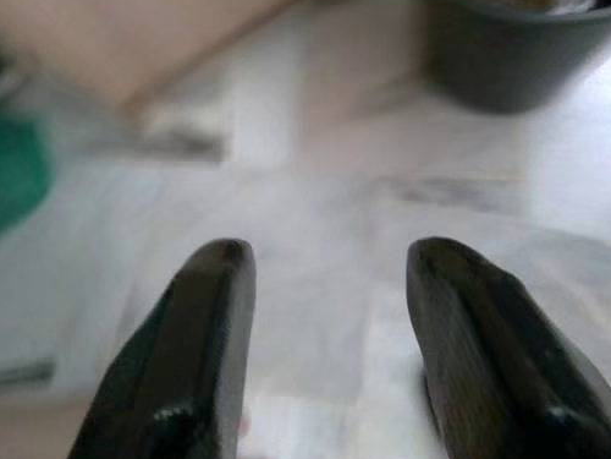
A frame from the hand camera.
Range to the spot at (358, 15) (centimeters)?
83.9
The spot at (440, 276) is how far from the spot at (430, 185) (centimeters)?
71.7
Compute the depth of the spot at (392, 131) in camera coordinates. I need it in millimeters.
810
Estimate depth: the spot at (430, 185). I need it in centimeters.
77.4
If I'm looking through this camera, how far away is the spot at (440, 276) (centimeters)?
8.2
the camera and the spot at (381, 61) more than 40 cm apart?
yes
